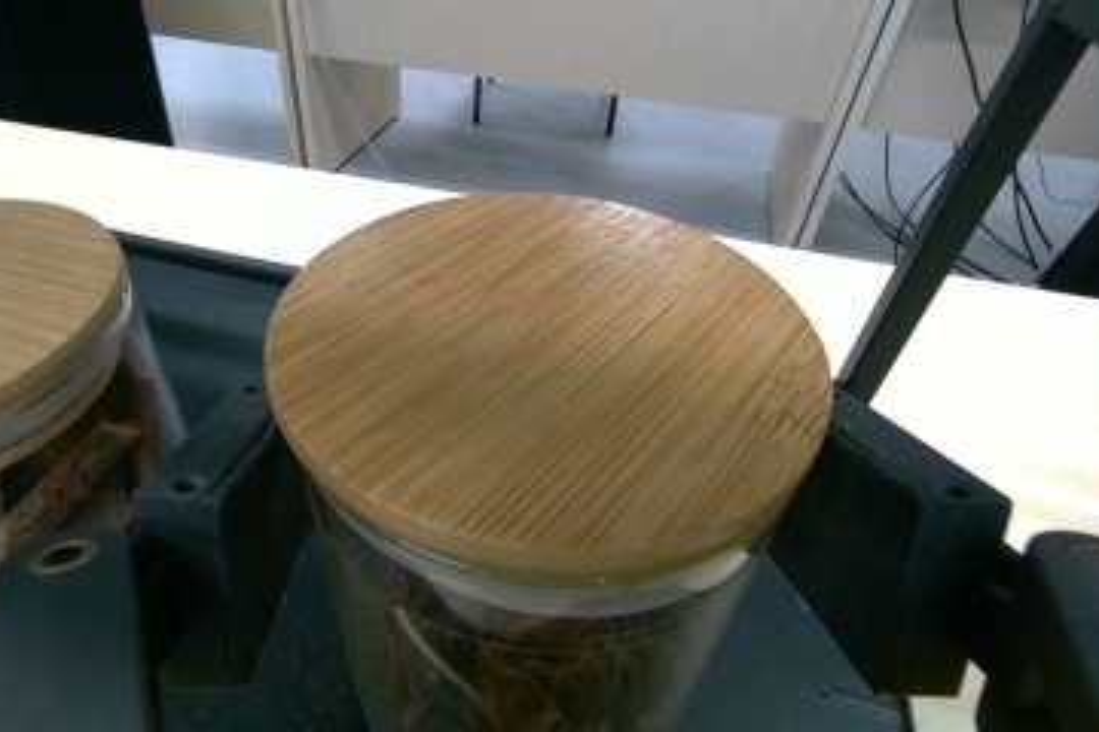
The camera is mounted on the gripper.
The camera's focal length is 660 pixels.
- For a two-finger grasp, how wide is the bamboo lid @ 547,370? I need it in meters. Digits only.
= 0.054
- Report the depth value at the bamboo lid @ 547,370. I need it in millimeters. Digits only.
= 64
